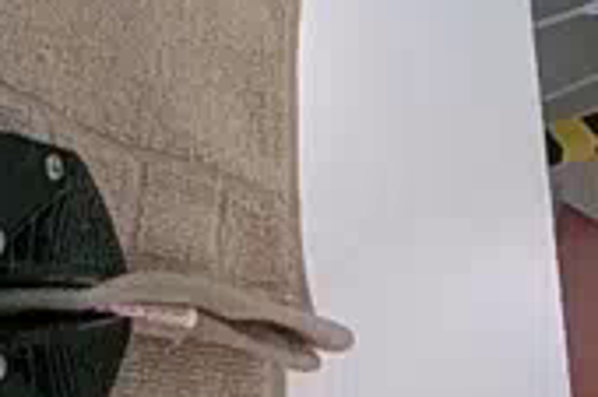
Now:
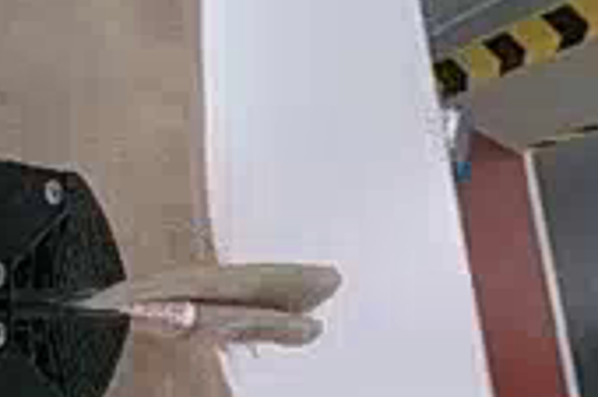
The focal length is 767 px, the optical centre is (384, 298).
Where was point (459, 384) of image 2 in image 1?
out of view
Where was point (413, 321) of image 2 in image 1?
out of view
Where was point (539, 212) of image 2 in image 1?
out of view
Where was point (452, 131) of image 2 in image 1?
[543, 207]
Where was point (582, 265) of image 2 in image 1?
out of view
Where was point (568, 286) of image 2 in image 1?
out of view
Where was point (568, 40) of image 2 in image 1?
out of view
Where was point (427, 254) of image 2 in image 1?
out of view
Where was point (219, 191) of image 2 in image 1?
out of view
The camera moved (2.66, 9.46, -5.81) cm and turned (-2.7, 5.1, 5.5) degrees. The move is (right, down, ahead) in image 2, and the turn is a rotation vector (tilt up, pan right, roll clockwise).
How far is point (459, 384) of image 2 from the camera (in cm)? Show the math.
Same point in image 1: out of view, so can't triangulate
Depth ≈ 46.7 cm
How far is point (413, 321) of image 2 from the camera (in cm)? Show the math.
Same point in image 1: out of view, so can't triangulate
Depth ≈ 44.1 cm
